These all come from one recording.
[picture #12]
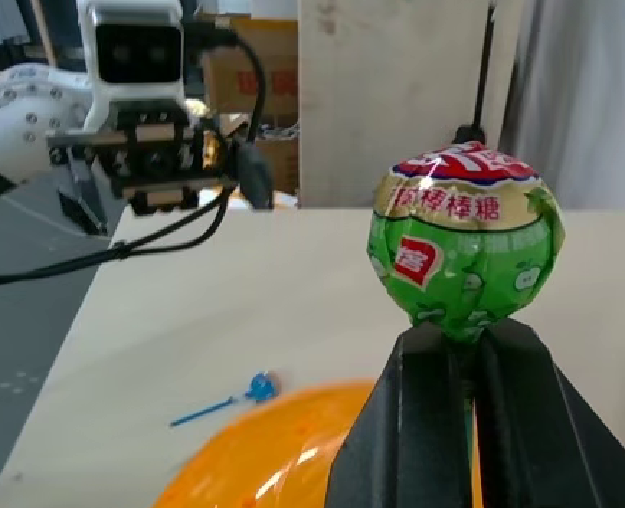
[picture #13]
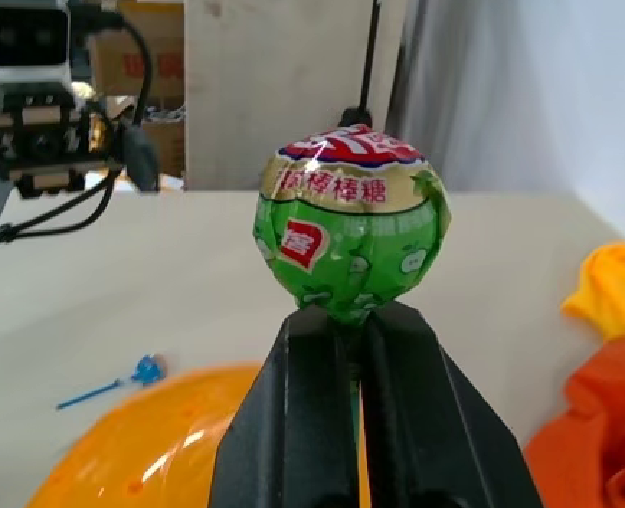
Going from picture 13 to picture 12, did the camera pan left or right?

Left

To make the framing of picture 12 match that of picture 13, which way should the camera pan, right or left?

Right

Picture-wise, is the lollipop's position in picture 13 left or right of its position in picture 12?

Left

